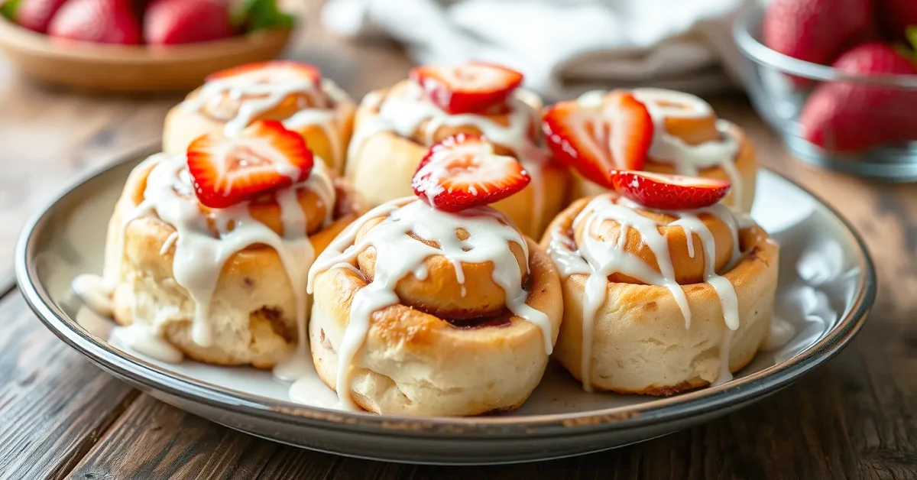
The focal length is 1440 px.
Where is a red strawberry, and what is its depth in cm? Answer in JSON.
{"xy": [247, 163], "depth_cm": 47.1}
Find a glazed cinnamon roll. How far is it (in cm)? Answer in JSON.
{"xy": [435, 297], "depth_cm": 43.3}
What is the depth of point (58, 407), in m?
0.465
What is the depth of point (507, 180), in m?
0.461
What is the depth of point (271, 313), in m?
0.470
